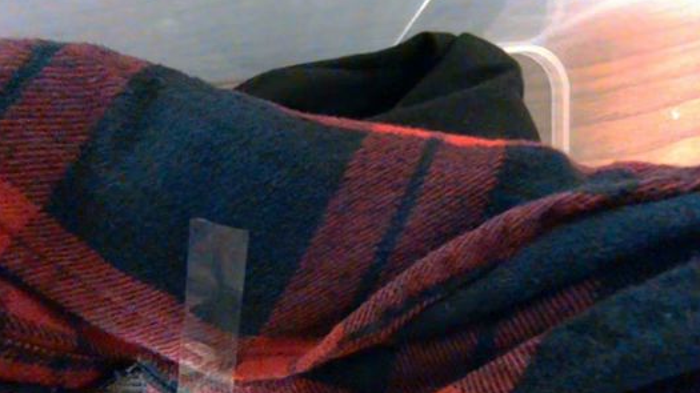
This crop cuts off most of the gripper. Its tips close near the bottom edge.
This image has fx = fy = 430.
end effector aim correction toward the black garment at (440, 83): 3.1 cm right, 5.5 cm up
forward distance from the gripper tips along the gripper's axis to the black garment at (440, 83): 6.6 cm
